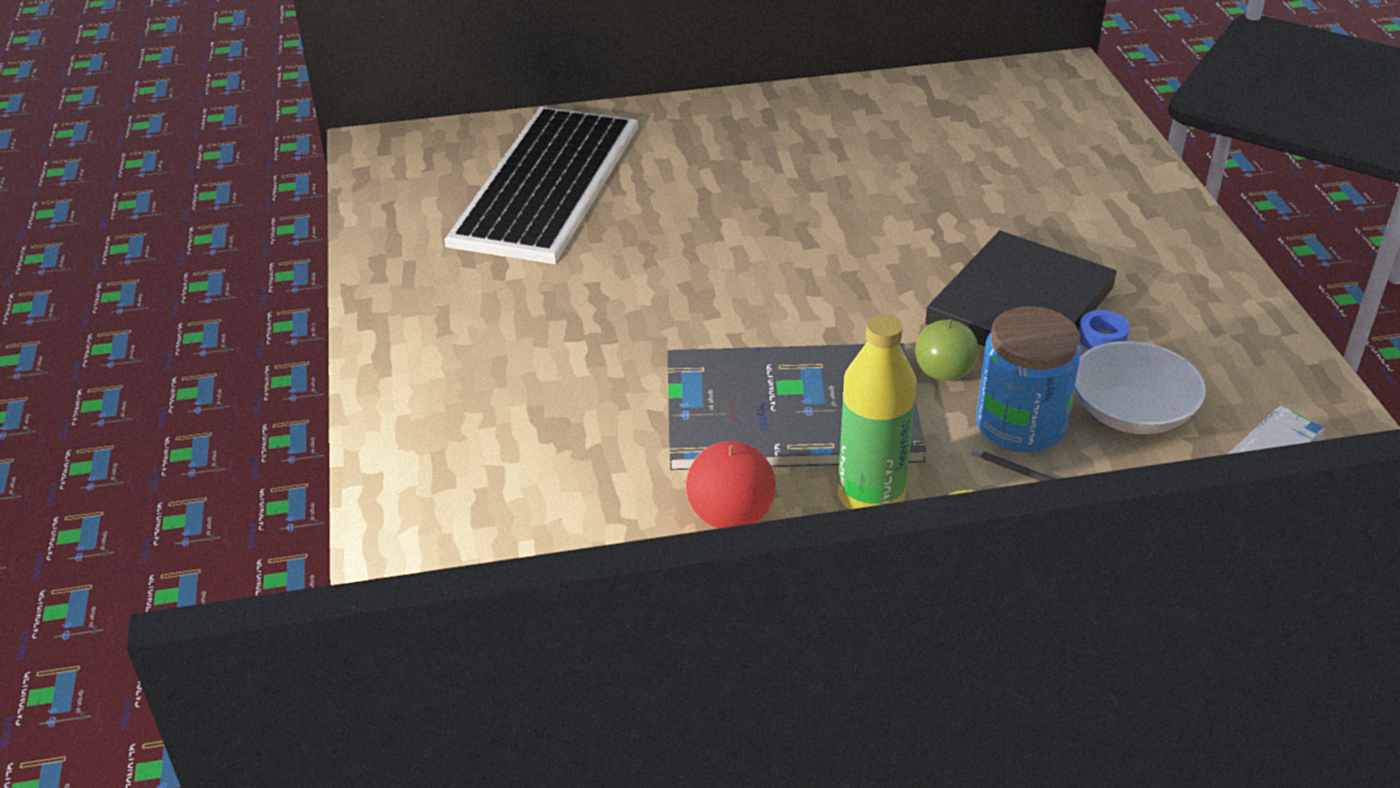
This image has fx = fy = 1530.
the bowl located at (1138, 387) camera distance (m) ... 1.51
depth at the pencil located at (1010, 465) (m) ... 1.42
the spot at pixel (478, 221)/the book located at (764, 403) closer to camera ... book located at (764, 403)
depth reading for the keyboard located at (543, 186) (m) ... 1.78
